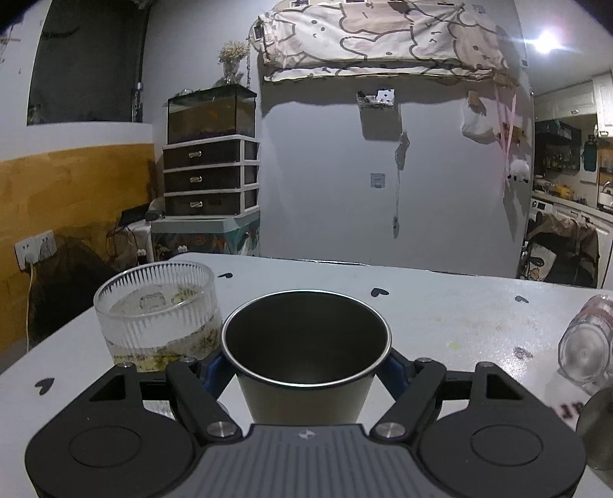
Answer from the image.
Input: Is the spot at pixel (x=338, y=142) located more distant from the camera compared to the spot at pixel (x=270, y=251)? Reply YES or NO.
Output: NO
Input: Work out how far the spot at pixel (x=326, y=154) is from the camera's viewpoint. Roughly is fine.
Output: about 1.00 metres
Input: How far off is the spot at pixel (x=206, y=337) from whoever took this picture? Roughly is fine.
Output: about 0.14 metres
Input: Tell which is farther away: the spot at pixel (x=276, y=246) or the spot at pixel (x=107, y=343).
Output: the spot at pixel (x=276, y=246)
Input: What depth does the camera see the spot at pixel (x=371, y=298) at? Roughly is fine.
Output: about 0.39 metres
